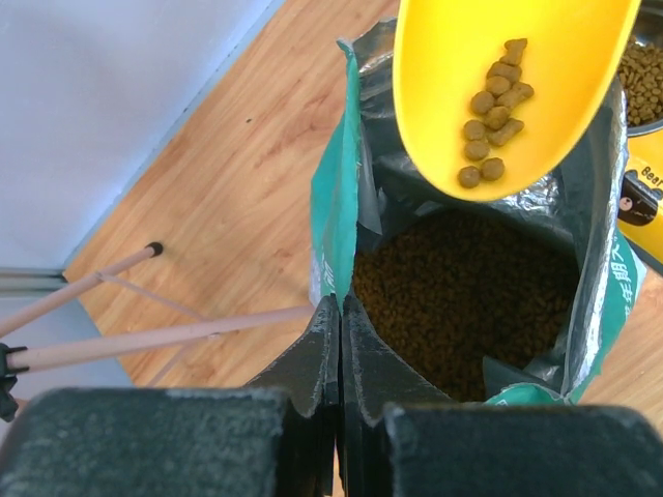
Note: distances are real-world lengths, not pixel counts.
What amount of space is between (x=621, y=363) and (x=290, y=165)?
416mm

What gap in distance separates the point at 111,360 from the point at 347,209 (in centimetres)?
62.6

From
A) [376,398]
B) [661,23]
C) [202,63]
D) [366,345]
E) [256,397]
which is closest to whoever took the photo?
[256,397]

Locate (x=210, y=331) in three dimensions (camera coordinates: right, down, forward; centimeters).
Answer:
(-10.9, 7.5, 40.7)

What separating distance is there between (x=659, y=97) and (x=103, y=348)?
523 millimetres

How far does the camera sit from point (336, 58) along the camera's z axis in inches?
21.51

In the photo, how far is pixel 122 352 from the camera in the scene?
14.16 inches

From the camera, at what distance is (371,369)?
8.7cm

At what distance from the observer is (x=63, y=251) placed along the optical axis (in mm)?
688

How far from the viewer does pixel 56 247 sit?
2.220ft

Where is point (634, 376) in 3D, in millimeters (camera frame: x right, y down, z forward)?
(285, 120, 407)

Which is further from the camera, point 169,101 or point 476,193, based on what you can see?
point 169,101

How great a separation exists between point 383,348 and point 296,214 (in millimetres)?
459

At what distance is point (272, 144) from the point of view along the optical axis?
0.571m

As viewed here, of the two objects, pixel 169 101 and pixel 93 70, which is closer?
pixel 93 70

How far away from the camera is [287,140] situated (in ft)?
1.849

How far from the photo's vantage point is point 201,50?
589mm

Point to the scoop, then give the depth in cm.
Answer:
(510, 62), 12.5 cm
